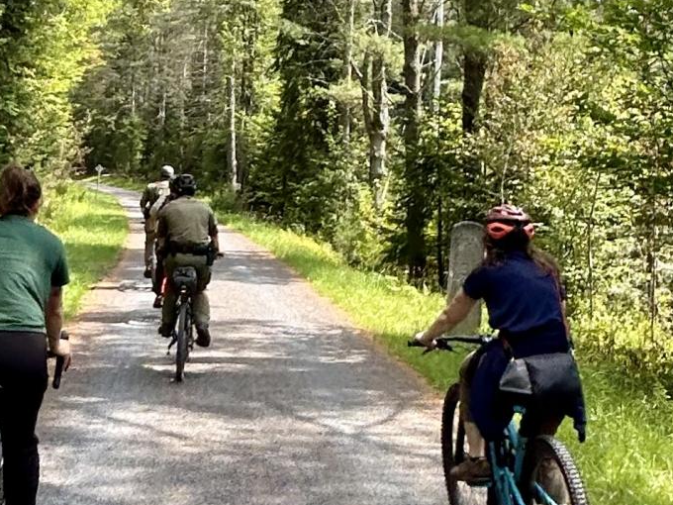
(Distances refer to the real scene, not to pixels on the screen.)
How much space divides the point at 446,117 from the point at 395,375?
8.61 meters

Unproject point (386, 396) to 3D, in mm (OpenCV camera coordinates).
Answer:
(433, 1280, 7858)

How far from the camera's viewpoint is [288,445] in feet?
20.7

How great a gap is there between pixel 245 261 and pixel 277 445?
12.8m

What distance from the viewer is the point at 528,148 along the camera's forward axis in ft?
46.9

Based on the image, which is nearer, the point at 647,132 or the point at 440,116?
the point at 647,132

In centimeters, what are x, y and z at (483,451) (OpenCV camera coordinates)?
(75, 103, 460)

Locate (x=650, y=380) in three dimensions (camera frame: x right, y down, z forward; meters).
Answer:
(3.09, 1.28, 9.00)

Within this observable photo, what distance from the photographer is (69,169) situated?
34.6 m

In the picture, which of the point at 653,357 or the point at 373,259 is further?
the point at 373,259

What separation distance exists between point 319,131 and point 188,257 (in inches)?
802

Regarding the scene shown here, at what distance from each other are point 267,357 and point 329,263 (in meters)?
9.17

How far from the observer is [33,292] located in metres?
3.52

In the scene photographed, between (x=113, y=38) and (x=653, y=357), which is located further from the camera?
(x=113, y=38)

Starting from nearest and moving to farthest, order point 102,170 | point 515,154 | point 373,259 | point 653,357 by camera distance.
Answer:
1. point 653,357
2. point 515,154
3. point 373,259
4. point 102,170

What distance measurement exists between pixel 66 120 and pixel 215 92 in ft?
55.6

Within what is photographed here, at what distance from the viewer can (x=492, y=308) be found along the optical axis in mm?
4171

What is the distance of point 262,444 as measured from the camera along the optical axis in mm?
6296

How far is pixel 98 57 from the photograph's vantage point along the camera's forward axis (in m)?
40.2

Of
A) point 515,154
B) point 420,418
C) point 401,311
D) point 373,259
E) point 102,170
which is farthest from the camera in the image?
point 102,170

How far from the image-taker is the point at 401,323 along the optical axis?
1108cm

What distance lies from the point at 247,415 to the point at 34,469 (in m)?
3.48

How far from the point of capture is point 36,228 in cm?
372
